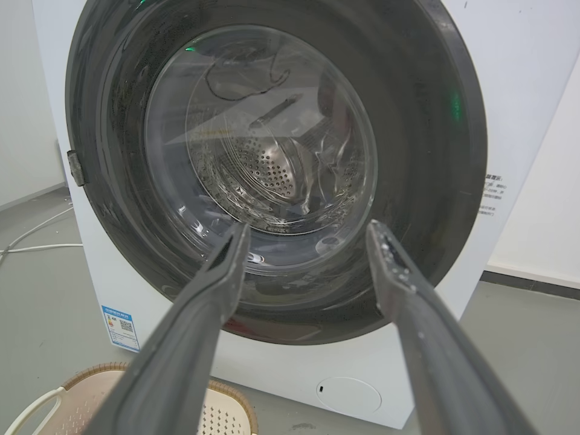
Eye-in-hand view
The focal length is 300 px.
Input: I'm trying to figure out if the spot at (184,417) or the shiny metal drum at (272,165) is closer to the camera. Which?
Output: the spot at (184,417)
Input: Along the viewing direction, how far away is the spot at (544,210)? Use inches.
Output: 32.6 inches
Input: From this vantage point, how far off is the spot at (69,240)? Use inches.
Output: 41.6 inches
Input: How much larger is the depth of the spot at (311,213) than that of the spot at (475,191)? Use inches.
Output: 6.1 inches
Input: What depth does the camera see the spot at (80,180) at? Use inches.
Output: 16.0 inches
